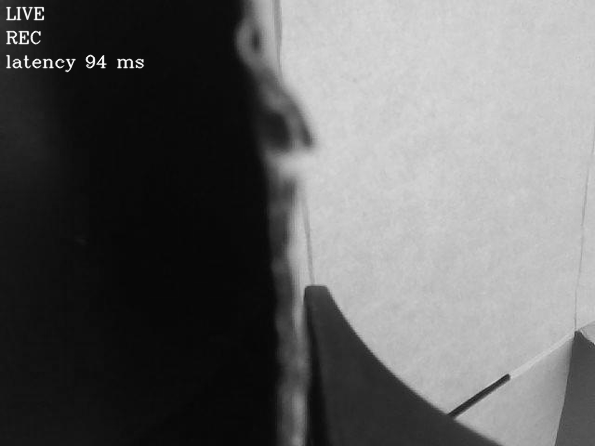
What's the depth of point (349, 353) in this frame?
Somewhere near 8.3 cm.

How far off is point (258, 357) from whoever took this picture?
Approximately 8.3 cm.

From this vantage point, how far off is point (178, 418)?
It's about 6.5 cm away.

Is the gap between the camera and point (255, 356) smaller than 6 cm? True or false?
False.

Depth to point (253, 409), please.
About 6.7 cm from the camera.

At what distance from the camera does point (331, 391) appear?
It's 7.2 cm away.

